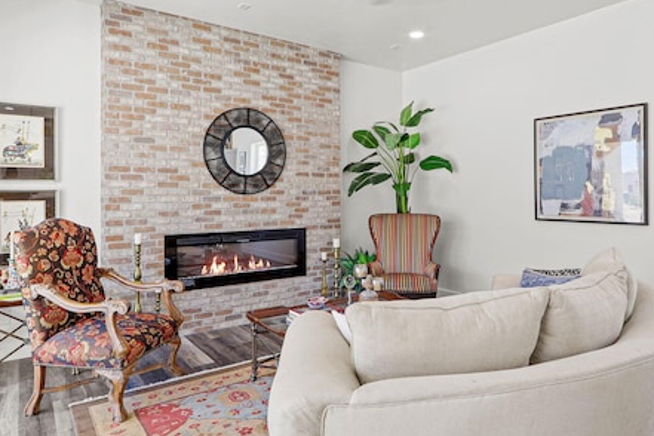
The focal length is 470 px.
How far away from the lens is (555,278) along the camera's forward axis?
2.38 m

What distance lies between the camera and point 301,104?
15.8ft

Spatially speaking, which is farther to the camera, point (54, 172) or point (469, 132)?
point (469, 132)

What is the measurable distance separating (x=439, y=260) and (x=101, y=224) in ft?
11.2

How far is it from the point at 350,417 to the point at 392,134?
13.6ft

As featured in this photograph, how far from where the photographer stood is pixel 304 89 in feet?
15.8

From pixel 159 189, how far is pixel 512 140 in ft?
10.8

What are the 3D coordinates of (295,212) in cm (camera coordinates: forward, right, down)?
(483, -30, -6)

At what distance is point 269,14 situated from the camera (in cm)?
393

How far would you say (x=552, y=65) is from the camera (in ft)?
13.3

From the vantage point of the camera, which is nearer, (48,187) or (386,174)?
(48,187)

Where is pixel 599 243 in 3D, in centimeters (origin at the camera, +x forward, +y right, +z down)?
(380, 229, 22)

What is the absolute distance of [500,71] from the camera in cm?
453

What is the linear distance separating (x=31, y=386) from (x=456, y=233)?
388 centimetres

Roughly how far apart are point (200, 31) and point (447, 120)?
106 inches

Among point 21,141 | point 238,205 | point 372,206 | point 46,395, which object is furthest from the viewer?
point 372,206

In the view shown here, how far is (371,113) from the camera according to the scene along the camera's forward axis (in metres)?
5.46

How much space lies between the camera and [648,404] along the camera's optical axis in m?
1.49

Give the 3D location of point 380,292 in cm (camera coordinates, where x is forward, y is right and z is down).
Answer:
(359, 41, 56)

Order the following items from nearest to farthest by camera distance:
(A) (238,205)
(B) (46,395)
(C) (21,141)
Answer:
(B) (46,395)
(C) (21,141)
(A) (238,205)

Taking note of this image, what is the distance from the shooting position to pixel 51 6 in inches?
147

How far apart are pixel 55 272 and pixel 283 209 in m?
2.17
